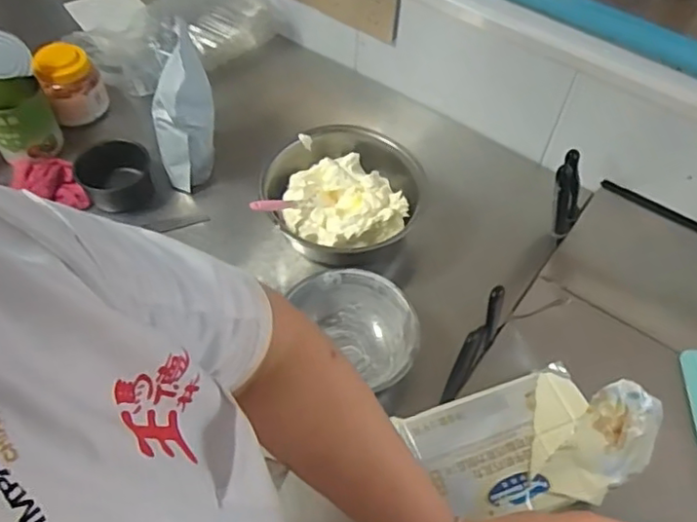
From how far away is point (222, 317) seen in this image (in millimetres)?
386

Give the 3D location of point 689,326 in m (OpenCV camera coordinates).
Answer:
(0.542, 0.105, 0.989)

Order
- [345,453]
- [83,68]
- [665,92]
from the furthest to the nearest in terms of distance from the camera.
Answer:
[83,68] > [665,92] > [345,453]

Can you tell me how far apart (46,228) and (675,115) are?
85.6 centimetres

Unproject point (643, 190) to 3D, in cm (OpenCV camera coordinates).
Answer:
(45.9, -11.0, 96.9)

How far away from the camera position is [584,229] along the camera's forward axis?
1.00m

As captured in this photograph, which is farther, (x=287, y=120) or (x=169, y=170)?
(x=287, y=120)

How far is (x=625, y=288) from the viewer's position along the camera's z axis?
3.343 feet

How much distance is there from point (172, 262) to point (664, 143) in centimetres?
79.1

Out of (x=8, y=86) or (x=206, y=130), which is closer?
(x=206, y=130)

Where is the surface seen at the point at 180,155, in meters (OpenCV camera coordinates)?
(-0.260, -0.164, 0.964)

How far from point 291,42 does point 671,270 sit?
31.64 inches

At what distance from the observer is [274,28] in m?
1.22

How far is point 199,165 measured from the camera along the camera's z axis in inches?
38.35

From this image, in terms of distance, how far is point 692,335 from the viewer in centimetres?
98.8

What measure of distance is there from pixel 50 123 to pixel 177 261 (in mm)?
912

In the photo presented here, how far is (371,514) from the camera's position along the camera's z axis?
47.9 centimetres

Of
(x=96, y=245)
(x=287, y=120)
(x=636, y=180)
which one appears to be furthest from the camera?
(x=287, y=120)

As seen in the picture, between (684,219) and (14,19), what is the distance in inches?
57.42

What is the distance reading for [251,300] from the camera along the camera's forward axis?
1.389 ft

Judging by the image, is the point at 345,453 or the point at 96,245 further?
the point at 345,453

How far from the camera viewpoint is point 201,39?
114.9cm

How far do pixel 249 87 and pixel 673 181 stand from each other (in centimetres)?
80.6
